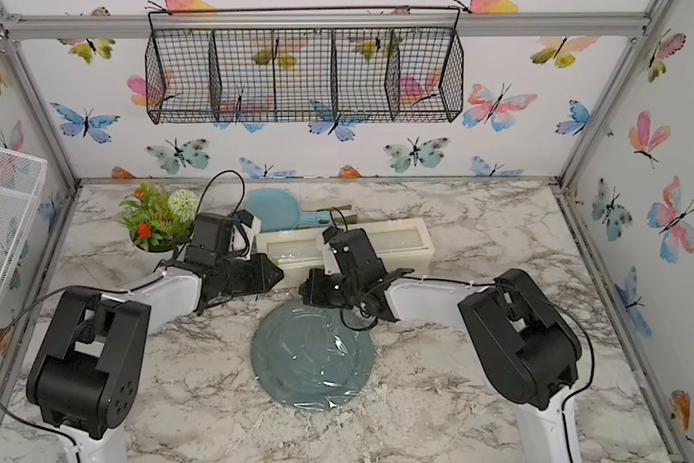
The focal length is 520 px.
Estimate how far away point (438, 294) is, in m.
0.66
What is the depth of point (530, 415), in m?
0.58
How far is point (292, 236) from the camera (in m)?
1.03
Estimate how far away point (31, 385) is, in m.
0.52
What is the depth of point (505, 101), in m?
1.11
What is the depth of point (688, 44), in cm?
90.1
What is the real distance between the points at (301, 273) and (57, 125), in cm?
63.5
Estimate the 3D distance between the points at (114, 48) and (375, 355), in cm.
76.5
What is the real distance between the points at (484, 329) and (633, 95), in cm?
76.6
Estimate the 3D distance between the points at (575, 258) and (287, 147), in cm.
66.9
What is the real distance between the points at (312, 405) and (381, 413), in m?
0.12
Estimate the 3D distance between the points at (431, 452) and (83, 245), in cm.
79.6
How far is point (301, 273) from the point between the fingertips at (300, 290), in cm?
5.3
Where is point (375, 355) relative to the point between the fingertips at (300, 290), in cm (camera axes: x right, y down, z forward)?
13.5, 11.0, -6.8
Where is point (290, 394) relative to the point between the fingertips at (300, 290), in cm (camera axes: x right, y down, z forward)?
-1.8, 16.1, -13.0
